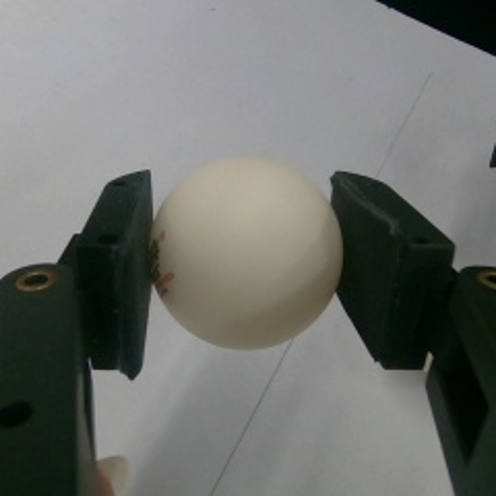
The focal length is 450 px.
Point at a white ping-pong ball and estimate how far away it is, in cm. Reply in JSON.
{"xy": [246, 246], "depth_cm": 8.2}
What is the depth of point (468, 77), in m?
0.32
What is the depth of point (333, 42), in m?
0.32
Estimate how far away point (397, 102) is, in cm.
29.0
